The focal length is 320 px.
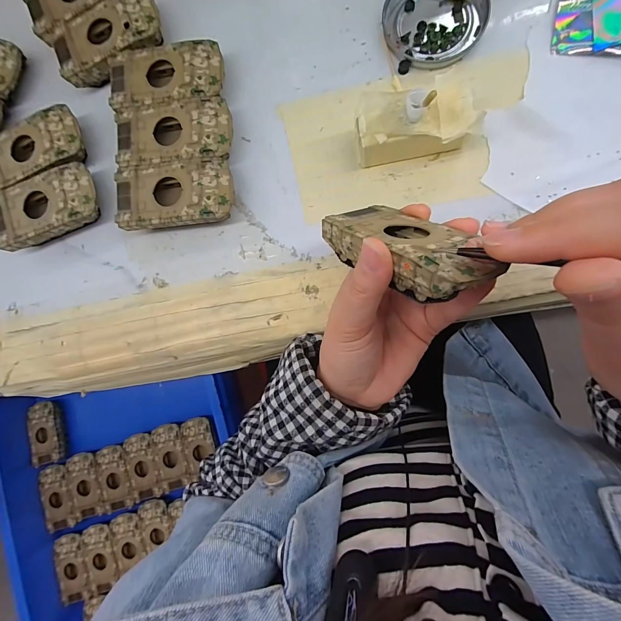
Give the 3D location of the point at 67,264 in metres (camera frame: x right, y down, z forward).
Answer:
(-0.221, -0.043, 0.300)

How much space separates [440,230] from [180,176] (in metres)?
0.206

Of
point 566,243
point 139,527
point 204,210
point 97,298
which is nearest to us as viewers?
point 566,243

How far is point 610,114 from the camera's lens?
0.224m

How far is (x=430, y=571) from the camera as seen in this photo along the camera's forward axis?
0.153 metres

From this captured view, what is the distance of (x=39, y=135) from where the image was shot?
28.2 centimetres

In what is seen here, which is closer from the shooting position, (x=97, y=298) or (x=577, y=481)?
(x=577, y=481)

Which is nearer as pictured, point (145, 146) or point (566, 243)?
point (566, 243)

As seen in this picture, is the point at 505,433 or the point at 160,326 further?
the point at 160,326

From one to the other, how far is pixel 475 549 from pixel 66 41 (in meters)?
0.472

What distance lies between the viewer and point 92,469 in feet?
1.736

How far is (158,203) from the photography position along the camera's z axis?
0.261 metres

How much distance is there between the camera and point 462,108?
212mm

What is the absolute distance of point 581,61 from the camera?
0.743ft

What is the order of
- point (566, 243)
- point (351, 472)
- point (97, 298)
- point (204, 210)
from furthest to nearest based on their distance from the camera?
point (97, 298), point (204, 210), point (351, 472), point (566, 243)

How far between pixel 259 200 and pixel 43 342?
233mm

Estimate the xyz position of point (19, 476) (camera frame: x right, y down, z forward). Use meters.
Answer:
(-0.453, 0.259, 0.523)

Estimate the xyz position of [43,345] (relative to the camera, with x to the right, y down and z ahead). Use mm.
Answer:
(-240, 31, 298)

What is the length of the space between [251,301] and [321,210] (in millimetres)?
94

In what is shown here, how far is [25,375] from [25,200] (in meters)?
0.158

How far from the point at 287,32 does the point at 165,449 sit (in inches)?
22.00

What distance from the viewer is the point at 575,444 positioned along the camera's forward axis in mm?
198

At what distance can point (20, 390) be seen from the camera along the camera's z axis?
315 mm
